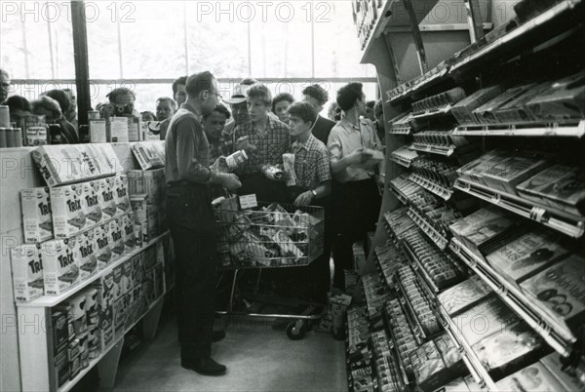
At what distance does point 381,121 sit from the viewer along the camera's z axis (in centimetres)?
582

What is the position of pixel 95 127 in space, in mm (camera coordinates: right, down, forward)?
(-1406, -490, 3707)

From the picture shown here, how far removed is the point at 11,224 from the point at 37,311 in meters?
0.45

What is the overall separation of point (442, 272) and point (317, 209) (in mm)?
2245

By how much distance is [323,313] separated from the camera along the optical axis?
444cm

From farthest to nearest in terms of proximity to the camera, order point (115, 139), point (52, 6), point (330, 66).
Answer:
point (52, 6) > point (330, 66) > point (115, 139)

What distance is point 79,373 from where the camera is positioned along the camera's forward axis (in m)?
2.95

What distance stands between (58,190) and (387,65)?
2591 mm

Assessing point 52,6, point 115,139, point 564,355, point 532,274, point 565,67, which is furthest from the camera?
point 52,6

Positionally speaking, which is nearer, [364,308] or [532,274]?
[532,274]

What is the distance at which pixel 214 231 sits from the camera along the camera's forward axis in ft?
12.4

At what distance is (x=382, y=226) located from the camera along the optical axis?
4352 millimetres

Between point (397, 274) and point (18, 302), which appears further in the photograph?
point (397, 274)

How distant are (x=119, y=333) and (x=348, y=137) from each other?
246cm

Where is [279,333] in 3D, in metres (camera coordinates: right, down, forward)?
(-0.11, 1.17, 4.40)

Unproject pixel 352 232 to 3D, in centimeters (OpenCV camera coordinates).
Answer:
(55, 33, 474)

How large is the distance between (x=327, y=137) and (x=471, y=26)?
310cm

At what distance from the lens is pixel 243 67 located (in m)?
11.9

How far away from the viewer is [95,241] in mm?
3133

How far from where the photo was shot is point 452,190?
7.72 feet

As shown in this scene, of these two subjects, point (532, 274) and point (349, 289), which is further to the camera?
point (349, 289)

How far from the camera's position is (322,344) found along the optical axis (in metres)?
4.17

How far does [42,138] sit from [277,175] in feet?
6.43
